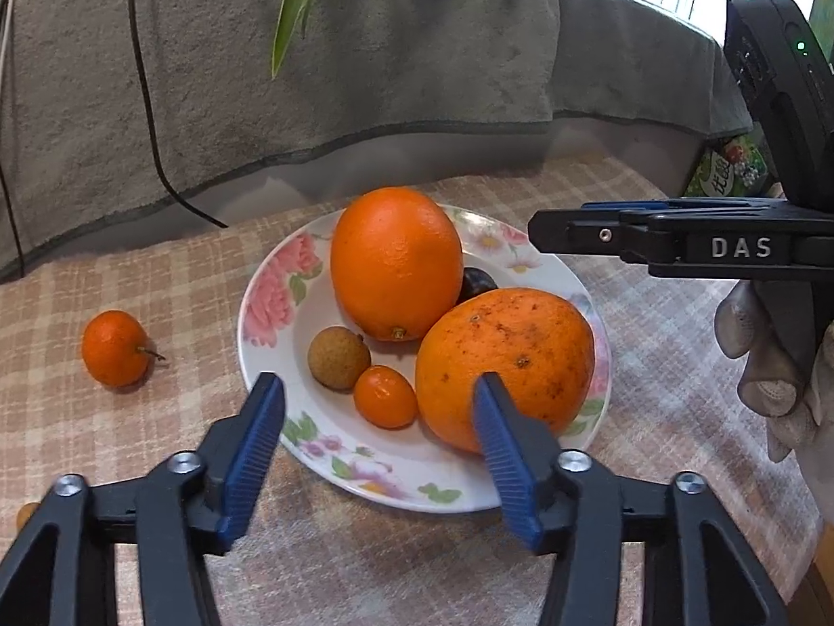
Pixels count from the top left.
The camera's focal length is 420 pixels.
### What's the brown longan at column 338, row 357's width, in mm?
26 mm

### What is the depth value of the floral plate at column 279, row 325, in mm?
190 mm

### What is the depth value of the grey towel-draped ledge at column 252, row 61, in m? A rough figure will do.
0.23 m

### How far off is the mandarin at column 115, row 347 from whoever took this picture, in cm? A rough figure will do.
16 cm

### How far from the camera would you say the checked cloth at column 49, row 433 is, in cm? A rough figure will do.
15 cm

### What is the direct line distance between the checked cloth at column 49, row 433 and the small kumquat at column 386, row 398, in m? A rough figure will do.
0.17 m

